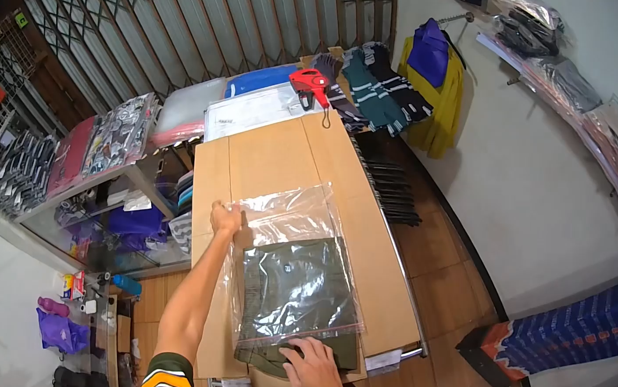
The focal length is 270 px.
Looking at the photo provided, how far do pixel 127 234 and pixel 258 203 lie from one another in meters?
1.093

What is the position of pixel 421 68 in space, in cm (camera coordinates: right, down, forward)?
(60.9, -66.6, 123.7)

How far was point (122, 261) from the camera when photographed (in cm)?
154.8

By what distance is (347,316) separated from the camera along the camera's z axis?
1.677 feet

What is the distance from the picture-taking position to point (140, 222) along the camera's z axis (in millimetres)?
1296

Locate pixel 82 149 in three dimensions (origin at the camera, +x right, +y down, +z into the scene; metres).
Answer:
(-0.914, -0.202, 0.803)

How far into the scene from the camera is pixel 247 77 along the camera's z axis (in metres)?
1.235

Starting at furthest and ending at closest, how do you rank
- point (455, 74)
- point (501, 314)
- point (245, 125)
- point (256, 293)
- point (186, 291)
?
1. point (501, 314)
2. point (455, 74)
3. point (245, 125)
4. point (256, 293)
5. point (186, 291)

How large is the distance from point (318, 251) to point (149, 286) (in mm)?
1622

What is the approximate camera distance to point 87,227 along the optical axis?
57.03 inches

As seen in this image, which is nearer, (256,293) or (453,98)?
(256,293)

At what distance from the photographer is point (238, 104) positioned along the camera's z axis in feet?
3.238

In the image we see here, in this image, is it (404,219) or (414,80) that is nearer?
(404,219)

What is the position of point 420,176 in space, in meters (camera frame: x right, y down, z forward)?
(0.788, -0.125, 1.788)

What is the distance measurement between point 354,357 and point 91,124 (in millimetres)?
1311

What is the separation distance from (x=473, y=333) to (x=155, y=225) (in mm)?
1912

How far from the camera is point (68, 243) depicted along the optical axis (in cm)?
128.0

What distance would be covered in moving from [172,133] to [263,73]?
54.4 cm

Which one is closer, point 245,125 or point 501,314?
point 245,125

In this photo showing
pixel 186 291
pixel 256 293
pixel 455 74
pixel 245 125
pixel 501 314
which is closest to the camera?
pixel 186 291

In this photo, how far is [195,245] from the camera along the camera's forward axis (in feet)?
2.179

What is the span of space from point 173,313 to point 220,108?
0.844m

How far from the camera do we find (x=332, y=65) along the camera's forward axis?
1.158 meters
